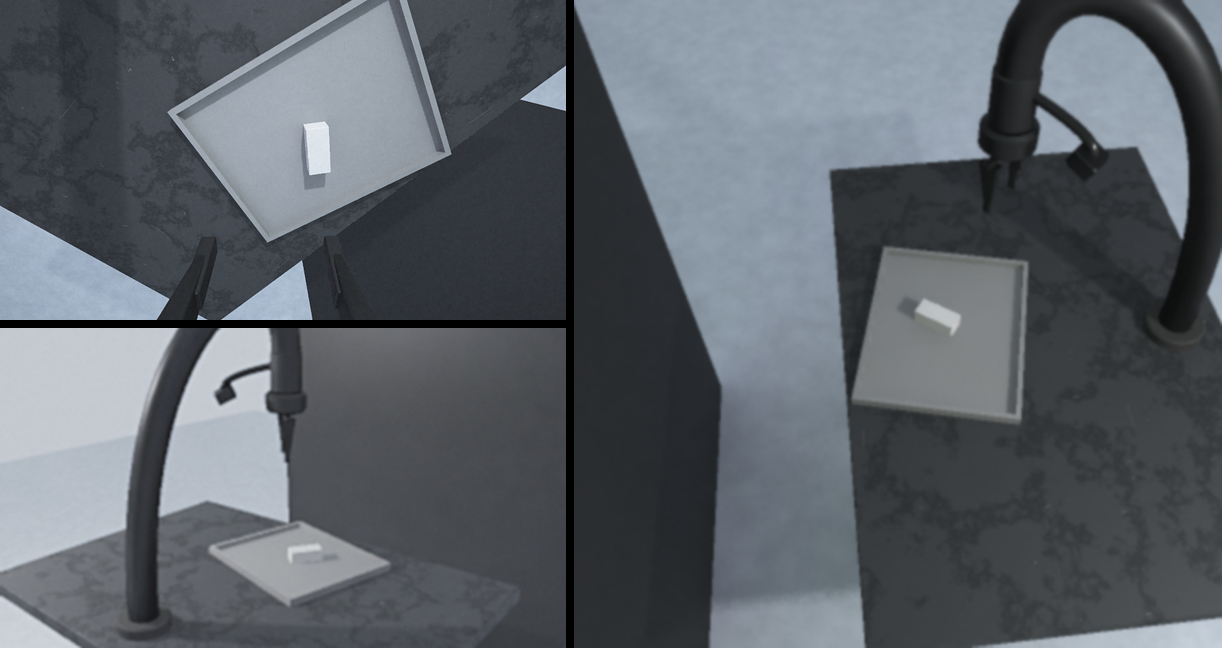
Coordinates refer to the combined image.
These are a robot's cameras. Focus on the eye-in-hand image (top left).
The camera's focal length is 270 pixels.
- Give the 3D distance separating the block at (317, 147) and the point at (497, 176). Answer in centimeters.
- Straight line: 61.6 centimeters.
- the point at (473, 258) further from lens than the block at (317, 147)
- yep
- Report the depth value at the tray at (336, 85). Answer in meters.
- Somewhere near 0.337 meters.
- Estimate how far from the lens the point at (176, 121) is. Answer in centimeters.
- I'd say 33.0 centimeters.
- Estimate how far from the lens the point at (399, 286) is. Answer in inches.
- The point at (399, 286) sits about 26.7 inches away.
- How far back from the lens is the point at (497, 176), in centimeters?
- The point at (497, 176) sits about 68.8 centimeters away.
